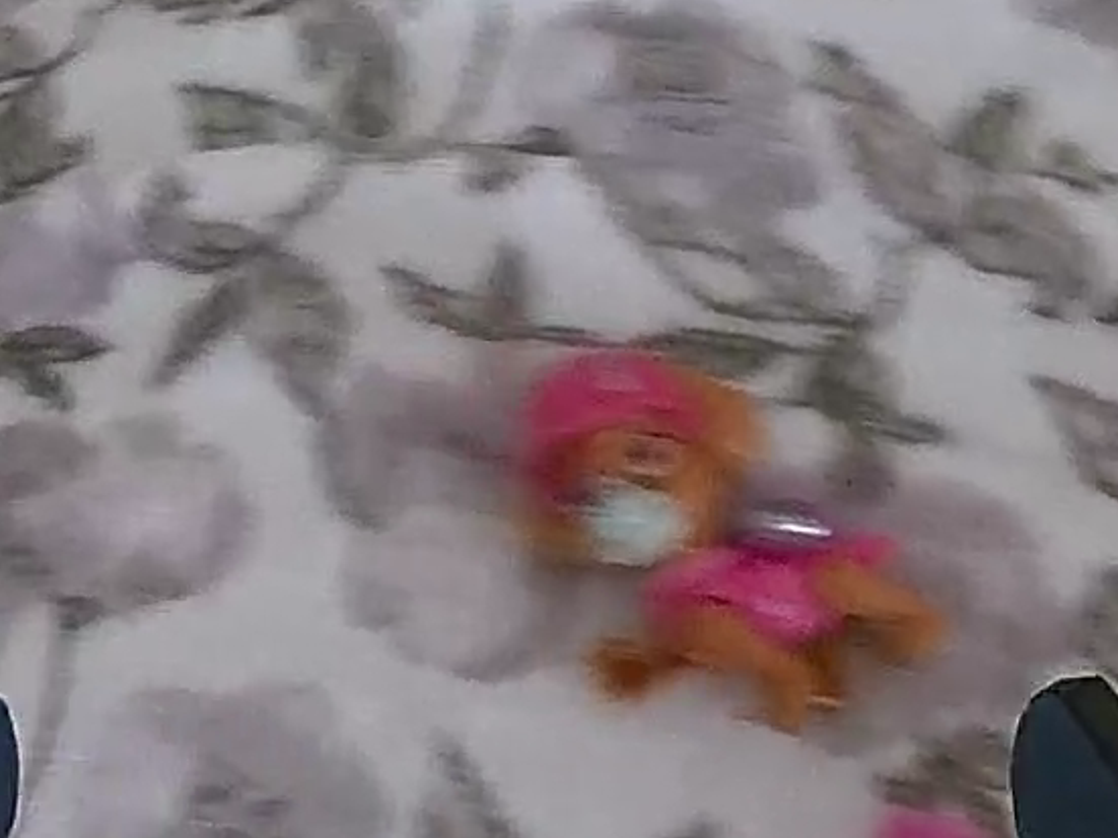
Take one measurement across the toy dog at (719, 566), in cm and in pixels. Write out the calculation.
Actual size: about 7.4 cm
Opposite edges: (596, 353), (807, 716)
Size in the image = sqrt((807 - 596)^2 + (716 - 353)^2) = 420 px
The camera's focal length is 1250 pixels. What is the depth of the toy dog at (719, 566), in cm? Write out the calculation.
Depth = focal length * actual size / size in the image = 1250 * 7.4 / 420 = 22.0 cm
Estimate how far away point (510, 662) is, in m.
0.234
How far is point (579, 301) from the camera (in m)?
0.262
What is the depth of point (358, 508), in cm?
24.9
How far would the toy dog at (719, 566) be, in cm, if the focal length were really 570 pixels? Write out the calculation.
Depth = focal length * actual size / size in the image = 570 * 7.4 / 420 = 10.0 cm
